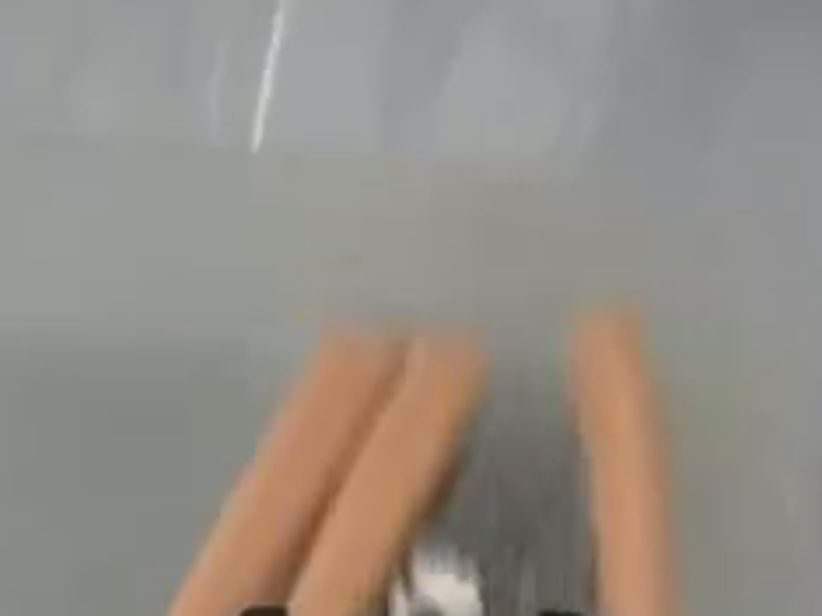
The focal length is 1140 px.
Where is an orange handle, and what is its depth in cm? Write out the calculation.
Pixel: (253, 547)
Opposite edges: (225, 501), (305, 544)
Size in pixels = sqrt((305 - 225)^2 + (544 - 501)^2) = 91 px
Real size: about 2.0 cm
Distance = focal length * real size / size in pixels = 1140 * 2.0 / 91 = 25.1 cm
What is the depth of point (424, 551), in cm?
25.1
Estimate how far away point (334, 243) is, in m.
0.28
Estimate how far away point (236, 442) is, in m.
0.25
